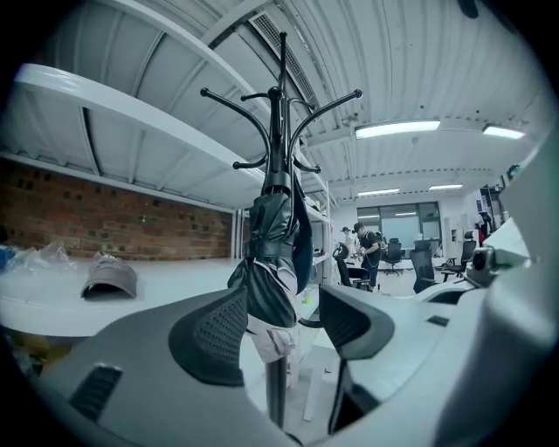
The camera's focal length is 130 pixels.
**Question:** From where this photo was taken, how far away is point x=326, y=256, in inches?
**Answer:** About 53.7 in.

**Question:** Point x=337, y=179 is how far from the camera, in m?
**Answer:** Around 3.472 m.

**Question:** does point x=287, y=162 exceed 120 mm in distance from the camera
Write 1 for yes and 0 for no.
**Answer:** 1

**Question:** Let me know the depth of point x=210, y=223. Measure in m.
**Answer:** Point x=210, y=223 sits about 0.950 m away.

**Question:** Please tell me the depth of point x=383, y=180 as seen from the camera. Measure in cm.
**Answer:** 295.3 cm.

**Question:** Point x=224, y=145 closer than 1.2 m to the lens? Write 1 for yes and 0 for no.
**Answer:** 1

